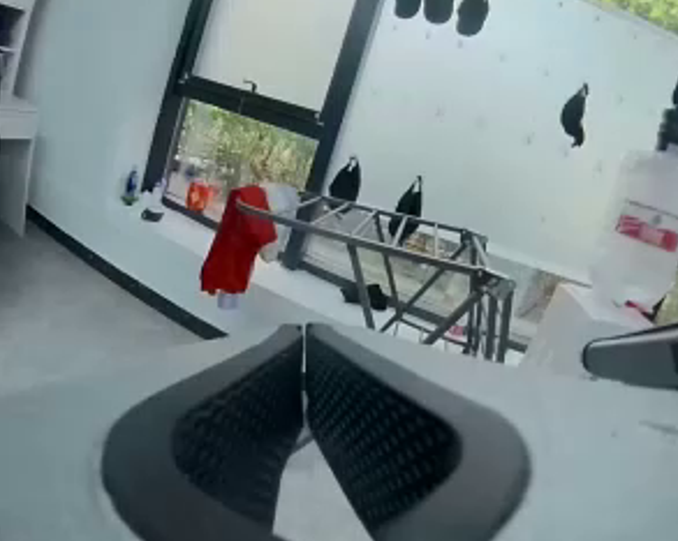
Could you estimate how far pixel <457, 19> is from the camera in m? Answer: The estimated depth of pixel <457, 19> from the camera is 1.22m.
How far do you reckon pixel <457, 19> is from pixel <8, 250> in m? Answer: distance from pixel <457, 19> to pixel <8, 250> is roughly 2.49m
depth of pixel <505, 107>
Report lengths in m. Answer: Measured from the camera, pixel <505, 107> is 1.33m away.
